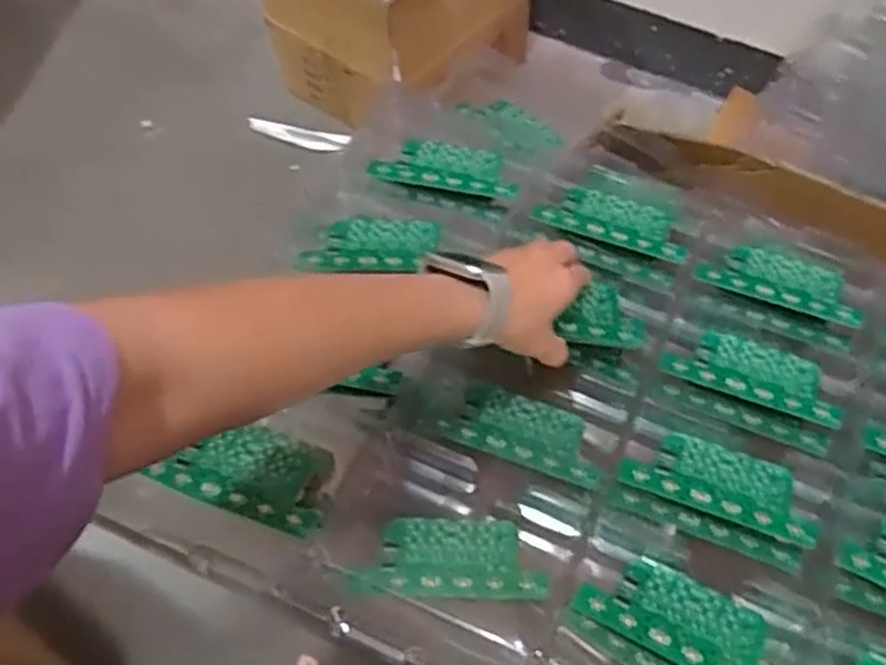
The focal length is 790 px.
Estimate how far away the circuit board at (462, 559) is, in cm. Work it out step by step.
Edges: (352, 574), (546, 578)
Actual span ≈ 13.5 cm
Apparent span = √((546 - 352)² + (578 - 574)²) = 194 px
Distance = focal length × actual span / apparent span = 790 × 13.5 / 194 = 55.0 cm
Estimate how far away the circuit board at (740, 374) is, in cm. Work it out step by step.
Edges: (663, 355), (842, 414)
Actual span ≈ 14.7 cm
Apparent span = √((842 - 663)² + (414 - 355)²) = 188 px
Distance = focal length × actual span / apparent span = 790 × 14.7 / 188 = 61.8 cm
